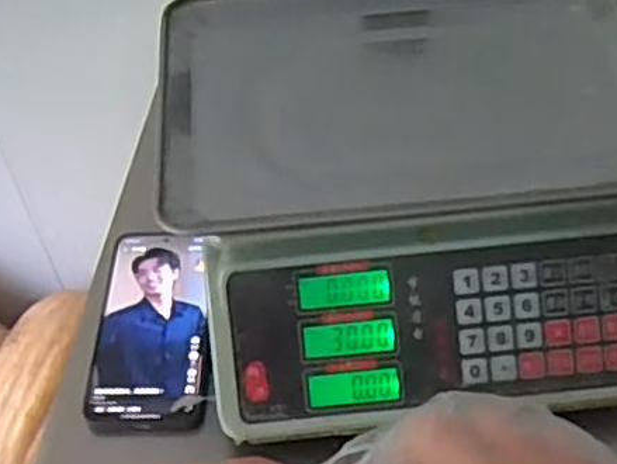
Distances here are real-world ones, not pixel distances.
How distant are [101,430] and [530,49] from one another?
395 mm

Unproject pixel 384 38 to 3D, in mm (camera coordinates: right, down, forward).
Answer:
(55, -140, 629)

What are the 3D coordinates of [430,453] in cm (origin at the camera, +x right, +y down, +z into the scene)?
(3.8, 6.9, 26.2)

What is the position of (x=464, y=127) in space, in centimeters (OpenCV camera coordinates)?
(10.3, -6.9, 56.7)

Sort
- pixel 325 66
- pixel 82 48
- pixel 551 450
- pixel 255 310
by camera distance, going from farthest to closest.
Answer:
1. pixel 82 48
2. pixel 325 66
3. pixel 255 310
4. pixel 551 450

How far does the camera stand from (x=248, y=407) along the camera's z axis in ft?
1.69

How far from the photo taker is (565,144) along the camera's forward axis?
54.3 centimetres

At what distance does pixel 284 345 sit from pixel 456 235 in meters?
0.12

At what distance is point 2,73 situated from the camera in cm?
105.2

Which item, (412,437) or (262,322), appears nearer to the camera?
(412,437)

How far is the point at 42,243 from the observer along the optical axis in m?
1.20

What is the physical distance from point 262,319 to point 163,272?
137 millimetres

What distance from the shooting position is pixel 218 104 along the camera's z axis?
0.58 metres

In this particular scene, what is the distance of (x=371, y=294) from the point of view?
20.57 inches

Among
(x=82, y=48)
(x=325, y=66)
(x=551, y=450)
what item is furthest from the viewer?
(x=82, y=48)

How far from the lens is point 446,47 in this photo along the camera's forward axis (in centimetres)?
62.0

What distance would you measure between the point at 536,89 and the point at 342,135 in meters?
0.14

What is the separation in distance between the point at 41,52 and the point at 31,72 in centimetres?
2.7

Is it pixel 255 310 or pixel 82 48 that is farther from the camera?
pixel 82 48

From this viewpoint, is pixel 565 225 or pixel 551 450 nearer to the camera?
pixel 551 450

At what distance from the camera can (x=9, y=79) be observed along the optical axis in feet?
3.48

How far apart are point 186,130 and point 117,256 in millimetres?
131

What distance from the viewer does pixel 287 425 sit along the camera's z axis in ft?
1.70
